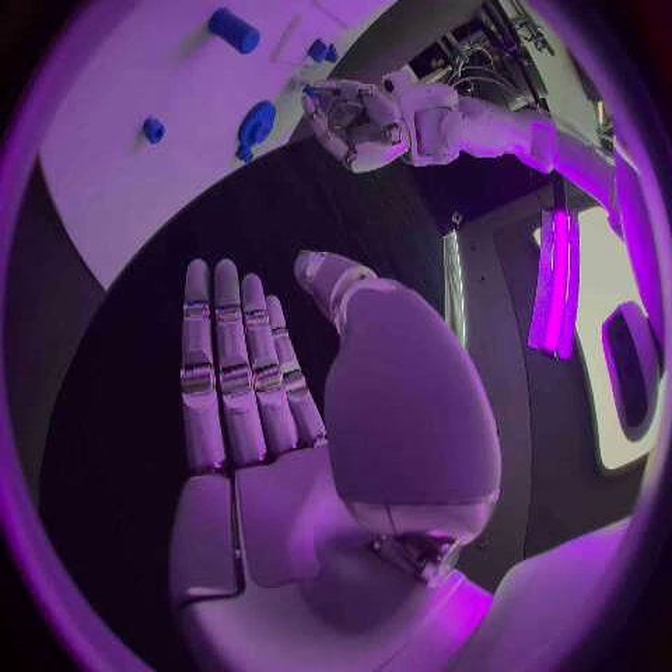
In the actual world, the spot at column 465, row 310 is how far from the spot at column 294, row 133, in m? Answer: approx 2.22 metres
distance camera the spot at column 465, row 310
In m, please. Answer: Close to 1.82 metres.
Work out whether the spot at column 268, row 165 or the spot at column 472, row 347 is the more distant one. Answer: I think the spot at column 472, row 347.
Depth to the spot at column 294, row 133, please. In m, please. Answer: 0.29 metres from the camera.
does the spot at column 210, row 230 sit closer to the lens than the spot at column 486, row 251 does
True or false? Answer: True
